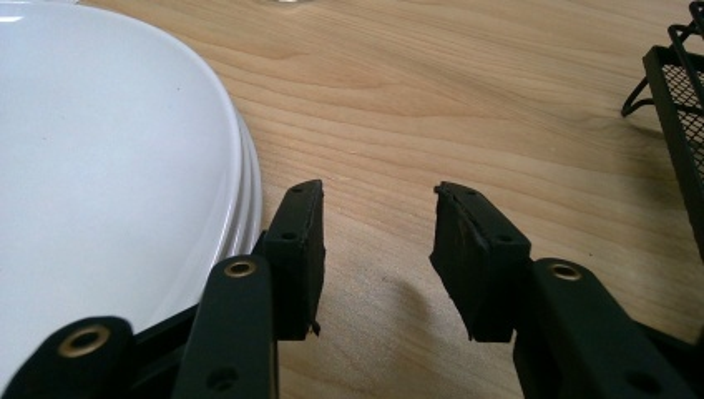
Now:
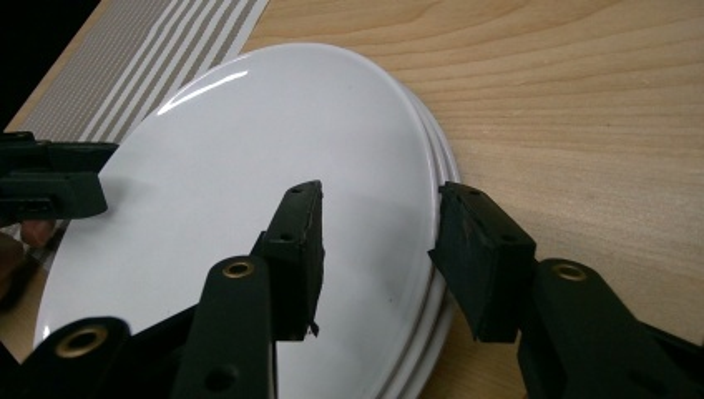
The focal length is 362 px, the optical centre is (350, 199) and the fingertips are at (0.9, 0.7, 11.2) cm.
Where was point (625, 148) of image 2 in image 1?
[423, 240]
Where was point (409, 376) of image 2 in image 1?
out of view
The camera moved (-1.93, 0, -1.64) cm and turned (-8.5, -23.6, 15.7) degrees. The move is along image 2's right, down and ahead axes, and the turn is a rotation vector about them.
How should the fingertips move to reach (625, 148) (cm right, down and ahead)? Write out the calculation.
Match in image 1: (423, 240)
Lens distortion: small, but the parallax is too slight for a reliable depth
Depth by eye ≈ 12.3 cm
Right of the camera = (x - centre x) × depth / focal length = (625 - 350) × 12.3 / 362 = 9.3 cm
Down from the camera = (y - centre y) × depth / focal length = (148 - 199) × 12.3 / 362 = -1.7 cm
From the fingertips = (right, down, depth) - fingertips = (9.3, -1.7, 12.3) - (0.9, 0.7, 11.2) = (8.4, -2.4, 1.1) cm
Between the fingers? no
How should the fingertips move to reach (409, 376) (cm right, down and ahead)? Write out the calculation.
Match in image 1: out of view, so can't triangulate
Depth by eye ≈ 8.8 cm
Right of the camera = (x - centre x) × depth / focal length = (409 - 350) × 8.8 / 362 = 1.4 cm
Down from the camera = (y - centre y) × depth / focal length = (376 - 199) × 8.8 / 362 = 4.3 cm
From the fingertips = (right, down, depth) - fingertips = (1.4, 4.3, 8.8) - (0.9, 0.7, 11.2) = (0.5, 3.6, -2.4) cm
Between the fingers? no
